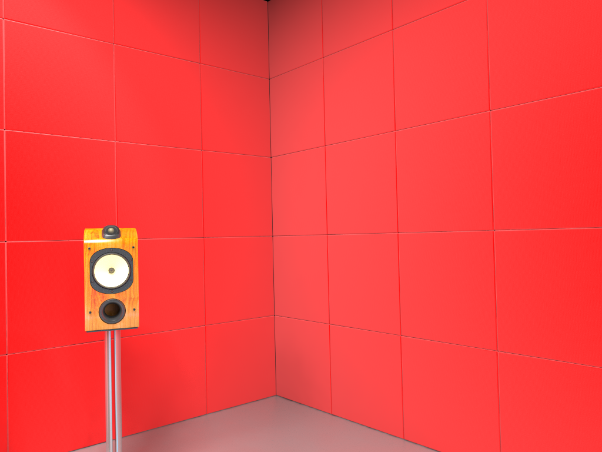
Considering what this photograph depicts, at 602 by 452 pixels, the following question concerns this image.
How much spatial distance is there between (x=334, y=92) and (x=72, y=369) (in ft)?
6.40

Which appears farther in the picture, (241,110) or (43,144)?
(241,110)

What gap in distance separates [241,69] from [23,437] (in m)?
2.26

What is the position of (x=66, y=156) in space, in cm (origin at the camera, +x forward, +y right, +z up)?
(250, -112, 33)

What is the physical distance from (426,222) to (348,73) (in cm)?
94

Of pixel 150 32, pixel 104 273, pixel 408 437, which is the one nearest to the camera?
pixel 104 273

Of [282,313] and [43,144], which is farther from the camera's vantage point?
[282,313]

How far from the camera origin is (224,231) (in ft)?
10.1

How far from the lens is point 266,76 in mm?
3308

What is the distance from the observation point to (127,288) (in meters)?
2.09

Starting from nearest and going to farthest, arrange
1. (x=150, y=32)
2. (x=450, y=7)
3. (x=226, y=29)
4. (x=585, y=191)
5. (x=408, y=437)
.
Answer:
(x=585, y=191)
(x=450, y=7)
(x=408, y=437)
(x=150, y=32)
(x=226, y=29)

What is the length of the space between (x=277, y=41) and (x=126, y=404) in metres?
2.27

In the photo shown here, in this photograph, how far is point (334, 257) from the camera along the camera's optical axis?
288cm

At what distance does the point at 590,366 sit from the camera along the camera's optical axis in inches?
74.3

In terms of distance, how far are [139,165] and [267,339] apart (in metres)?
1.31

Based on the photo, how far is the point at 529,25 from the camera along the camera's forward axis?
205 cm

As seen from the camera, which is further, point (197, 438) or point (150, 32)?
point (150, 32)

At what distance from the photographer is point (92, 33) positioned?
8.52ft

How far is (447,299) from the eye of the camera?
2.34 m

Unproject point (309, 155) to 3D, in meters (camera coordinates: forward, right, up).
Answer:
(3.03, 0.05, 0.41)

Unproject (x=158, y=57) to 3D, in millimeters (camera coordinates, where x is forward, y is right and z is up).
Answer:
(2826, -773, 910)

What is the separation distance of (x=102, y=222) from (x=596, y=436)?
90.9 inches

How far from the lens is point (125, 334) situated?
2660 millimetres
